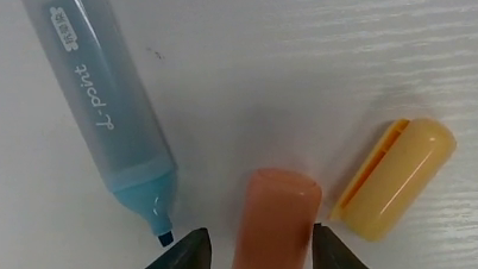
the uncapped blue stick L-R distance from jaws (inches):
left by 2.0
the yellow-orange cap at 394,180 offset from the fingertips along pointing direction (inches):
0.3
L/R offset from the gripper to the yellow-orange cap at 394,180 (inches):
right by 1.6
forward end effector travel left to the uncapped blue stick (inches):
1.2
gap fingertips the short orange cap at 275,232 (inches):
0.3
